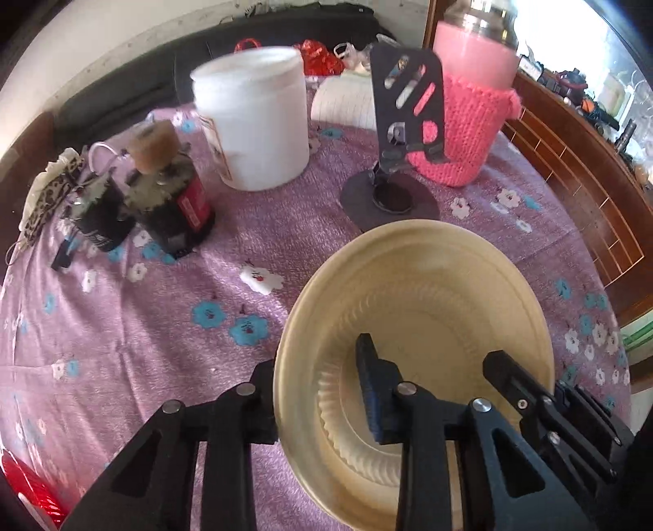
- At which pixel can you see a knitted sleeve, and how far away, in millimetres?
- (469, 110), 127 mm
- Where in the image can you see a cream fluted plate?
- (429, 294)
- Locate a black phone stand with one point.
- (404, 135)
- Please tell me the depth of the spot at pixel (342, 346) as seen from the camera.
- around 116 mm
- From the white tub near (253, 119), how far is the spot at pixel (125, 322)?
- around 168 mm
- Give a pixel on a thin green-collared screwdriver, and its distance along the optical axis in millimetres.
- thin green-collared screwdriver not visible
